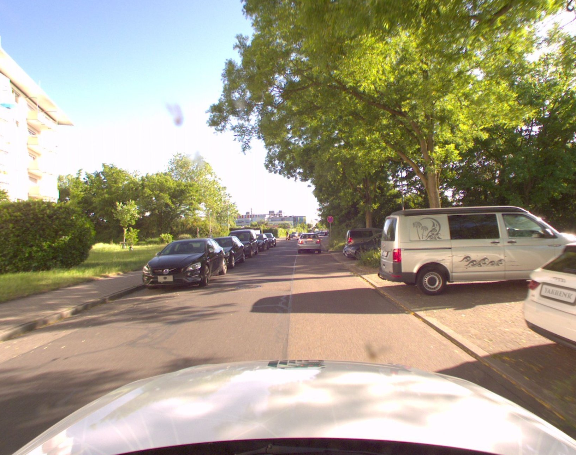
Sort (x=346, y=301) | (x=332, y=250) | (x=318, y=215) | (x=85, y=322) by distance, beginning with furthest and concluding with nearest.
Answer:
(x=318, y=215)
(x=332, y=250)
(x=346, y=301)
(x=85, y=322)

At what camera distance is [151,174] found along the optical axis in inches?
2031

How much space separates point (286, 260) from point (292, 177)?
46.3 feet

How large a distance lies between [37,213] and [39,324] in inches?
311

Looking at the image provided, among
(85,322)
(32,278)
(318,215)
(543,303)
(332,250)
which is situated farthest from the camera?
(318,215)

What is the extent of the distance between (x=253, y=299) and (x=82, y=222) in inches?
386

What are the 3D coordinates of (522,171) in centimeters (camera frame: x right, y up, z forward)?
(1548, 368, 2246)

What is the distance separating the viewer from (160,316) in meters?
6.55

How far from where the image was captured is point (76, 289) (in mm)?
9831

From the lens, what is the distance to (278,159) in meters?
29.2

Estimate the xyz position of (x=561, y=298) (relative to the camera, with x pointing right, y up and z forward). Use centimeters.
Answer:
(291, -74, 360)

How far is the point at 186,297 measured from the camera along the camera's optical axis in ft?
28.1

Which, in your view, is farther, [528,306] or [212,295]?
[212,295]

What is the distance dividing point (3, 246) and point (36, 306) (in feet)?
19.7

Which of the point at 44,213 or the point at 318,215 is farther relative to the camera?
the point at 318,215

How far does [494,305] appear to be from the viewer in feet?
21.6

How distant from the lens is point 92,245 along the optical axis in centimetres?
1474

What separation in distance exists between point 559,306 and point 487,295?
4246mm

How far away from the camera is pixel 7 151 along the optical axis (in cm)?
3064

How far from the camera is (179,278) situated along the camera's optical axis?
9612mm

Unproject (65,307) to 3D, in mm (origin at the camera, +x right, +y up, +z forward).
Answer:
(-4794, -1697, 7428)

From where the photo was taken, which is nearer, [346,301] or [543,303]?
[543,303]

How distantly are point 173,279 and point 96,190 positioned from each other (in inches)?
1989
